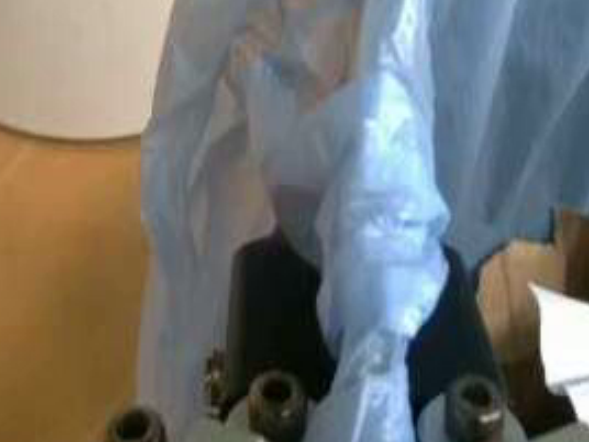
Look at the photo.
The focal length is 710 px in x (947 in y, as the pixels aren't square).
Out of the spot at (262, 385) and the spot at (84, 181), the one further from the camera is the spot at (84, 181).
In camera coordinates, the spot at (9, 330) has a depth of 0.432 m.
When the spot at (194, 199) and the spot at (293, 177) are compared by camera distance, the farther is the spot at (194, 199).
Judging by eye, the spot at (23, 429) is 0.408 m from the camera.
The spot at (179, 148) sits 0.148 m from the camera.
